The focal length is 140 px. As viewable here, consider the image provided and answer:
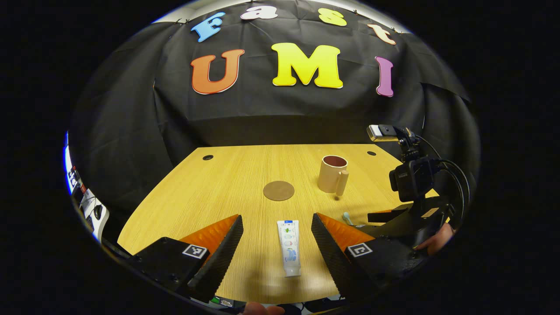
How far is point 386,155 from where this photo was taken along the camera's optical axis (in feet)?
1.876

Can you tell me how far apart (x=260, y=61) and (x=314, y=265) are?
0.836 meters

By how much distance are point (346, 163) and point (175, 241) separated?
1.248 ft

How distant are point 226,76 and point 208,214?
663mm

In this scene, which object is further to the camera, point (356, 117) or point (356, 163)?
point (356, 117)

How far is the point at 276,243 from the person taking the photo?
23.6 cm

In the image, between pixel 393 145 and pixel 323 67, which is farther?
pixel 393 145

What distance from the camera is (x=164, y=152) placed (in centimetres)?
61.7

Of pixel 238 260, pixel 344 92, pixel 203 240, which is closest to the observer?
pixel 203 240

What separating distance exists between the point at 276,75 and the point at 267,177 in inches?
20.72

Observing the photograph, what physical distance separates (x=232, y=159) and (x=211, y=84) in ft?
1.476

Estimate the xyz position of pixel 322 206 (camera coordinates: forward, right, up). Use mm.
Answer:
(326, 109, -129)

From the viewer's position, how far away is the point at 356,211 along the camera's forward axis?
0.974 feet

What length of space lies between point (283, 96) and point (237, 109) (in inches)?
8.98

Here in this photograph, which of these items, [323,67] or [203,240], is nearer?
[203,240]

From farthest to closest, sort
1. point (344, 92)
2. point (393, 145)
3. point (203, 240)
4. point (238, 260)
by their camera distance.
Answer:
point (393, 145) → point (344, 92) → point (238, 260) → point (203, 240)

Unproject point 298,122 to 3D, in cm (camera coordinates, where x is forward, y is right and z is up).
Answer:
(64.5, 8.9, 21.3)

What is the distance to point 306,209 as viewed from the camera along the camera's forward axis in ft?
1.051

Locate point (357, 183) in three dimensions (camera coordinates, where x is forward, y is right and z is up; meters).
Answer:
(0.395, 0.250, -0.082)

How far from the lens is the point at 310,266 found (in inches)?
7.18

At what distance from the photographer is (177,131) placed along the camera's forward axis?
0.624 metres

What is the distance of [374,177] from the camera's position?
417 mm

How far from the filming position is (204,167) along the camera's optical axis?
498 mm
